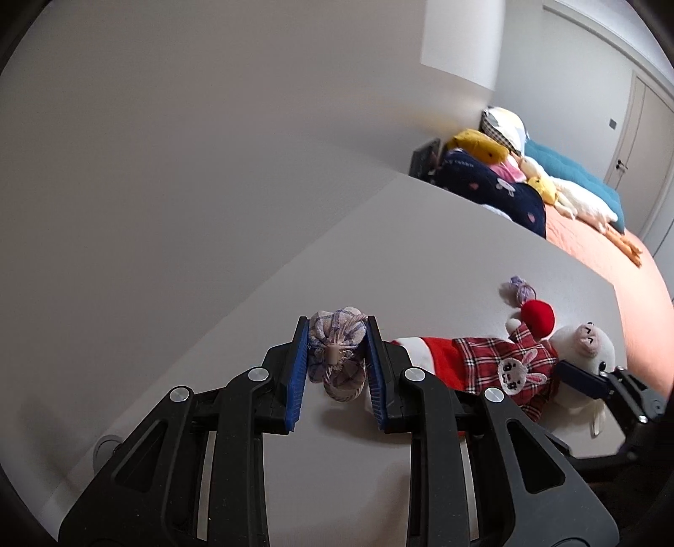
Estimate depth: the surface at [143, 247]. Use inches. 5.1 inches
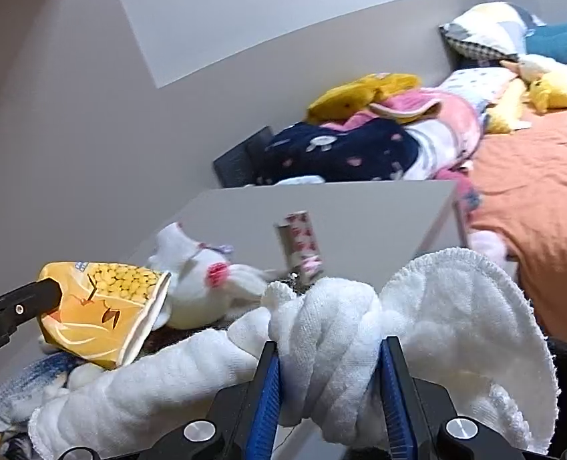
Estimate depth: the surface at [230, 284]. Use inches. 14.0 inches
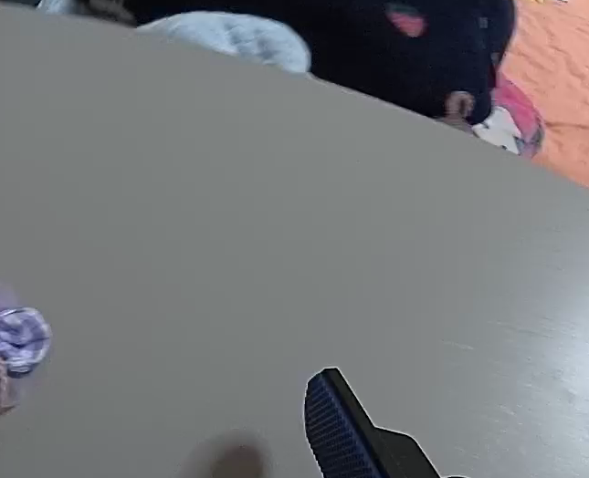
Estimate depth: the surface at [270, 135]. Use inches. 8.1 inches
